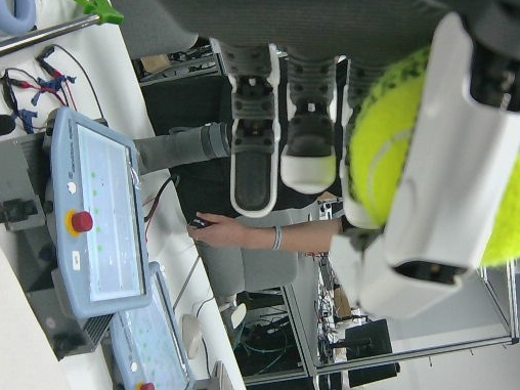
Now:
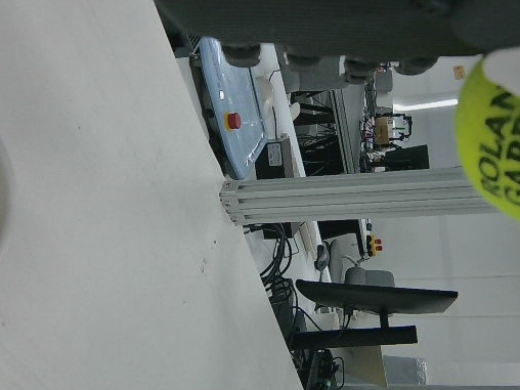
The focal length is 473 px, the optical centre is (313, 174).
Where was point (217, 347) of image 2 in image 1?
out of view
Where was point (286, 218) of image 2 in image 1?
out of view
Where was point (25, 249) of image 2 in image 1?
out of view
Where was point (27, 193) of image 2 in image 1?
out of view
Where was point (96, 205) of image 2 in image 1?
out of view
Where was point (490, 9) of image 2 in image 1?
on the gripper
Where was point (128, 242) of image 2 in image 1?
out of view
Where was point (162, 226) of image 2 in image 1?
out of view
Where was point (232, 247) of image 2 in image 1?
out of view
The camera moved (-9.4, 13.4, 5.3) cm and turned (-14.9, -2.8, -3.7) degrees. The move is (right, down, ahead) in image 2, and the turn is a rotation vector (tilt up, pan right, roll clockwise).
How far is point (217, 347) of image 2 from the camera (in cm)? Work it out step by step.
In image 1: out of view, so can't triangulate
Depth ≈ 68.3 cm
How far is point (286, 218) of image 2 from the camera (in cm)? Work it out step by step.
In image 1: out of view, so can't triangulate
Depth ≈ 74.2 cm
